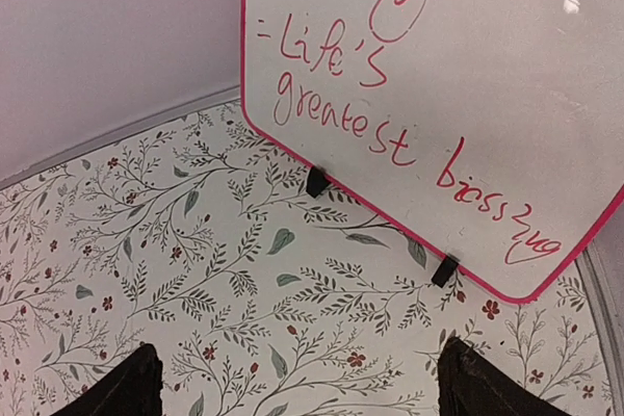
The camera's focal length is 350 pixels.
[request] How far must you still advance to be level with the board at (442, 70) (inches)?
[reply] Approximately 6.2 in.
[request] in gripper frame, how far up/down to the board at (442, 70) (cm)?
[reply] Up: 6.4 cm.
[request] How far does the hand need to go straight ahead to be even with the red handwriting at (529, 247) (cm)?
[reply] Approximately 11.1 cm.
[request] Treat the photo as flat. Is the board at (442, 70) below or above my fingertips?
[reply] Above.
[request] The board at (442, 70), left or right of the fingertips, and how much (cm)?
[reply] Right: 9.5 cm.
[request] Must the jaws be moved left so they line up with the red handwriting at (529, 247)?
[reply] No.
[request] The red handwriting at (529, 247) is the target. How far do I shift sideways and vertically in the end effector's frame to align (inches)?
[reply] Right: 6.6 in / down: 1.8 in.
